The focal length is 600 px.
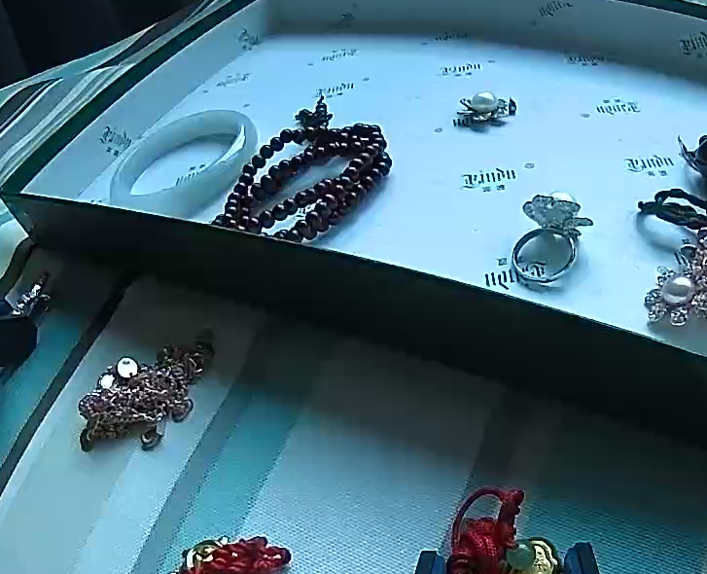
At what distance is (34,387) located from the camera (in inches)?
7.77

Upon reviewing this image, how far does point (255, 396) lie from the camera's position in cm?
16.7

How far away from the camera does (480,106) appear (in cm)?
23.1

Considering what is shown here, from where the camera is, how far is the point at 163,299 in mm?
205

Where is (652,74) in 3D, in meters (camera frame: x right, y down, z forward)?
(0.131, -0.108, 0.245)

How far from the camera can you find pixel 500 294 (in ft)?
0.40

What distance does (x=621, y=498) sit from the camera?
0.12 meters

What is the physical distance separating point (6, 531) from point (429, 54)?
0.899 feet

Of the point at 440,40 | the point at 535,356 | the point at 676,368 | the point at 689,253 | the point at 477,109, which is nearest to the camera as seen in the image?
the point at 676,368

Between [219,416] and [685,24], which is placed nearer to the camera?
[219,416]

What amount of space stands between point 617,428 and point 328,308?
0.273ft

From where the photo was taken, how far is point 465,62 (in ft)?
0.91

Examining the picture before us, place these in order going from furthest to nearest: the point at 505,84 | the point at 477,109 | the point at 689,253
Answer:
the point at 505,84 → the point at 477,109 → the point at 689,253

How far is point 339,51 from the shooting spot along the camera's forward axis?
0.31 meters

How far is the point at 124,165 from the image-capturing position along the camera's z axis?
0.855 feet

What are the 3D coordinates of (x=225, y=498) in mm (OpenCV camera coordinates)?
(-36, 53, 147)

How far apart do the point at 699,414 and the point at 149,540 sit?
0.471 feet

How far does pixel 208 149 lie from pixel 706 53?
23.6cm

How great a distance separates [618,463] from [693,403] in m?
0.03

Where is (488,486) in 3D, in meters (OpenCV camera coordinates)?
(0.031, 0.047, 0.131)

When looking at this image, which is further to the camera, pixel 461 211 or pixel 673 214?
pixel 461 211

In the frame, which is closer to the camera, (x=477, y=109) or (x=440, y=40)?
(x=477, y=109)

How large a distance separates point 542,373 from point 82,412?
0.449 ft
